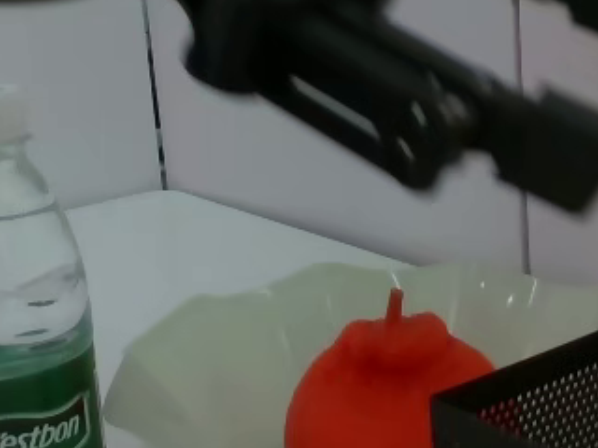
Prompt: How far back from the lens is the translucent fruit plate at column 212, row 389?
Response: 497 millimetres

Prompt: Tell me if point column 367, row 372 is farther away than point column 313, row 348.
Response: No

Prompt: Tell me how far it is between the translucent fruit plate at column 212, row 389 and point column 107, row 183.
Response: 494 millimetres

Prompt: Depth reading at point column 58, row 361?
Response: 393 millimetres

